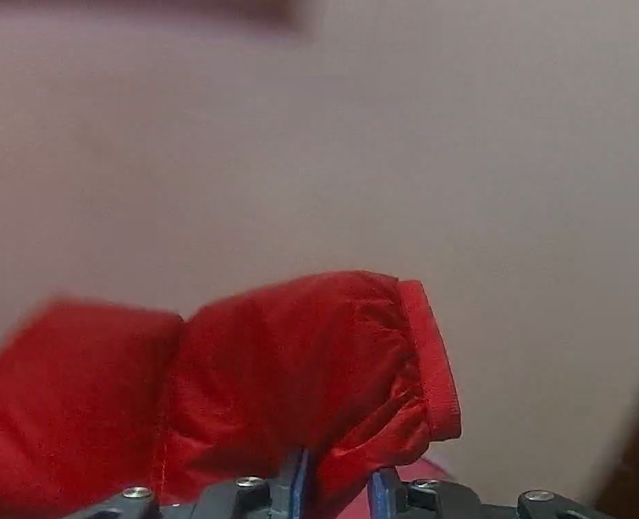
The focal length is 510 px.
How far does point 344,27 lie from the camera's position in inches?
17.12

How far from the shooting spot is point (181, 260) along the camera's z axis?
472mm

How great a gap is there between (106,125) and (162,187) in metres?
0.080

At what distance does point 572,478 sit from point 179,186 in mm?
660

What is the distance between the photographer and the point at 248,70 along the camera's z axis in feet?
1.418

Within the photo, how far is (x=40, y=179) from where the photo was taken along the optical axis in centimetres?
42.0

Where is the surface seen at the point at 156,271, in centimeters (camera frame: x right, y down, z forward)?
(-15.7, 0.8, 47.0)

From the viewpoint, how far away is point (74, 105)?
409 millimetres

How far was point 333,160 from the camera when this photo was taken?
0.472 meters

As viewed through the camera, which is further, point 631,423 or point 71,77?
point 631,423

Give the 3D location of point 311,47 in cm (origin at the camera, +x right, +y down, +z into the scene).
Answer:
(-0.8, -19.5, 43.6)

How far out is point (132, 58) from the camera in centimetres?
40.8

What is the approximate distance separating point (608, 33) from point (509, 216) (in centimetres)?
25.8

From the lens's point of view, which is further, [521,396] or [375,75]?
[521,396]

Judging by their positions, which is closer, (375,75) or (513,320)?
(375,75)

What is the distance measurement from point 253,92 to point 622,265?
1.598ft

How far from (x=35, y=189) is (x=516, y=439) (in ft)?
2.134

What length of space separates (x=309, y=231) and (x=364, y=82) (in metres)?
0.153

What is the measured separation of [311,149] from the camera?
0.466 m

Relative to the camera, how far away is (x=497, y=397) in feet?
1.951

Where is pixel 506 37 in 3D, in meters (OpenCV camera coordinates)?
(0.187, -0.235, 0.461)
